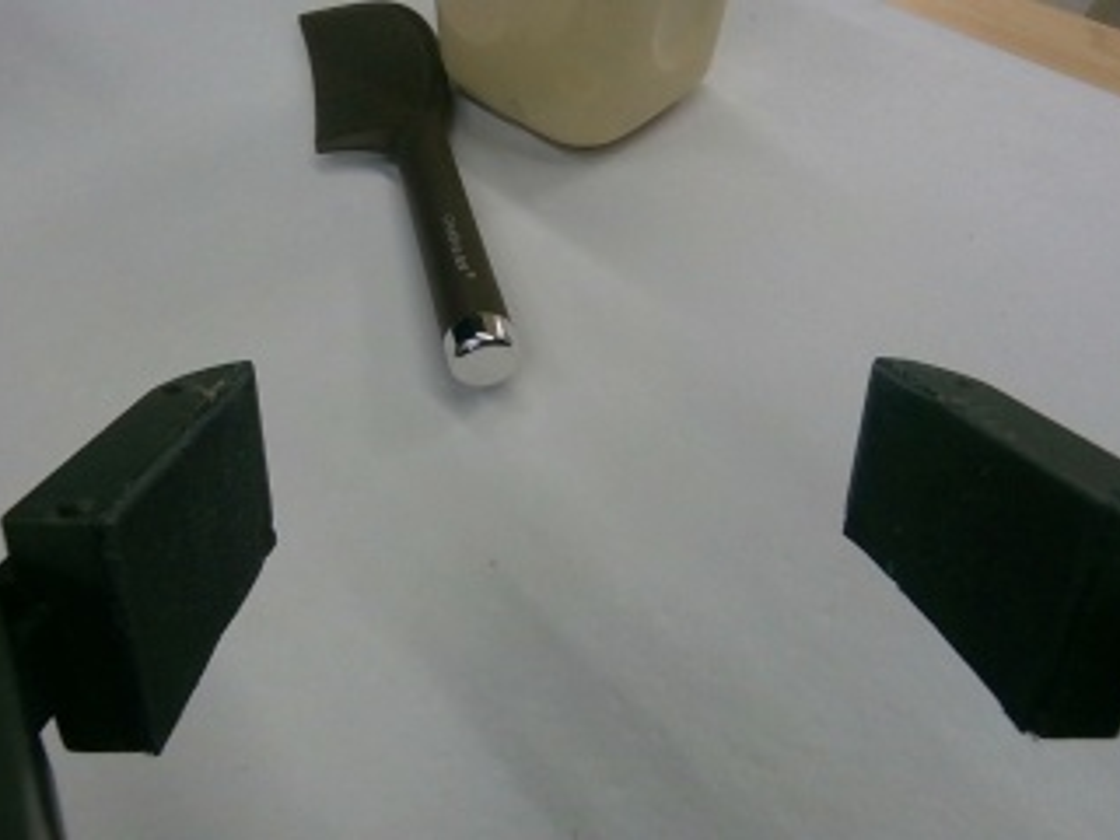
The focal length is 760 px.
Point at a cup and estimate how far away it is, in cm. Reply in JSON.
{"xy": [579, 57], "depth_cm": 23.3}
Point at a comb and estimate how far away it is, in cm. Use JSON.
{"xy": [421, 166], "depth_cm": 23.9}
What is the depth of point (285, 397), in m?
0.204
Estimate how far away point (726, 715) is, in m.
0.154
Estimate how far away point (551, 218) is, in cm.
24.7
